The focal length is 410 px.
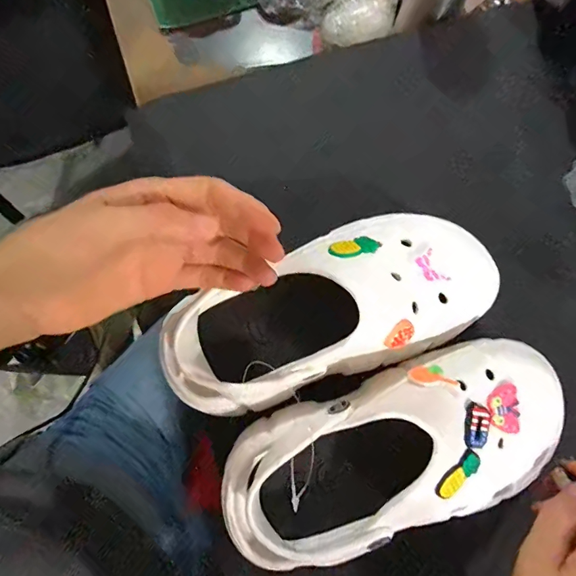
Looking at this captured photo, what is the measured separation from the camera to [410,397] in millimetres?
250

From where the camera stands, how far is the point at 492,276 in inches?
11.93

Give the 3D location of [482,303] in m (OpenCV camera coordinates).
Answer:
(0.144, 0.011, 0.300)

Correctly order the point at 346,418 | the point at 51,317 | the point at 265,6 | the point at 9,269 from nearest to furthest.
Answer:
the point at 9,269 → the point at 51,317 → the point at 346,418 → the point at 265,6

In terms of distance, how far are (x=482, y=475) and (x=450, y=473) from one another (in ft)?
0.109

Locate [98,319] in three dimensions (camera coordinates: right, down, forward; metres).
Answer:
(-0.109, 0.018, 0.233)

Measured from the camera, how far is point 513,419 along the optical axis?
25.7 cm

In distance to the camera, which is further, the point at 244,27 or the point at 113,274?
the point at 244,27

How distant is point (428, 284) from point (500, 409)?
90mm

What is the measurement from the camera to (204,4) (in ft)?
1.872

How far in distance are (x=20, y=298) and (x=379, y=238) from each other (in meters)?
0.221

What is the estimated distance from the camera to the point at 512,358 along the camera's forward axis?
27.2cm

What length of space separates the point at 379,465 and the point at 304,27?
1.866ft

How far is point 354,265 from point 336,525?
15.9 cm

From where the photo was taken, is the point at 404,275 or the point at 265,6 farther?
the point at 265,6

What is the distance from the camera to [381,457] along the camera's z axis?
0.253m

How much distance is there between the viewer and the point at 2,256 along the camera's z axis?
0.190 m

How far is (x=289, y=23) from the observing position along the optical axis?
0.563 metres

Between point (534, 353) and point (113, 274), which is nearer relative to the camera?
point (113, 274)

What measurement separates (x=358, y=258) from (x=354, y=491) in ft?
0.481

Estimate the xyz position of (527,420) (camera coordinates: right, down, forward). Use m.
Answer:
(0.155, 0.086, 0.262)

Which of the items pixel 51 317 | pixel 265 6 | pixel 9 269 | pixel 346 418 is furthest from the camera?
pixel 265 6

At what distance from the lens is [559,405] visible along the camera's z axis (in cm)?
27.3
